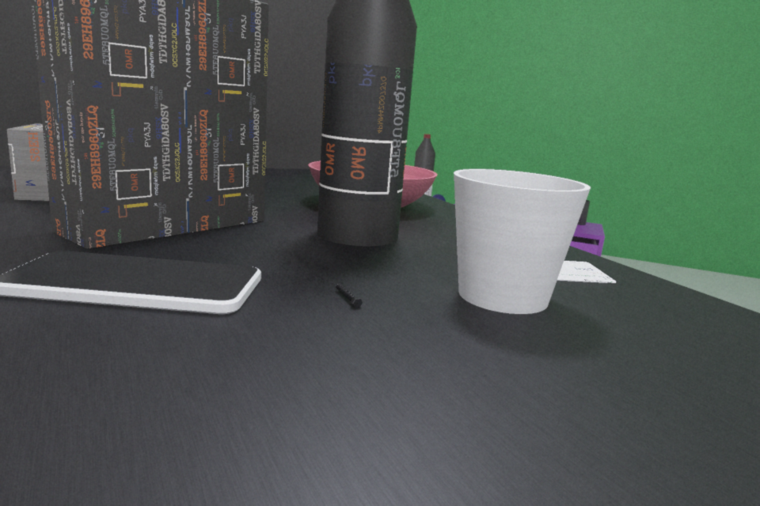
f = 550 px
1. What's the range from the camera to the surface at (731, 411)?
1: 25.2cm 2: 44.6cm 3: 139.1cm 4: 78.7cm
1: 25.2cm
2. Please give distance of the box located at (152, 115) from the cup located at (513, 236).
1: 42.5cm 2: 28.9cm
2: 28.9cm
3. So how far away from us is the phone located at (132, 281) in this picture?
1: 20.9cm 2: 32.9cm
2: 32.9cm
4. Estimate the distance from the camera to the box located at (152, 115).
1: 42.3cm 2: 25.6cm 3: 9.4cm 4: 15.5cm
1: 42.3cm
5. camera distance: the surface at (141, 205) less than the surface at (489, 198)?
1: Yes 2: No
2: No
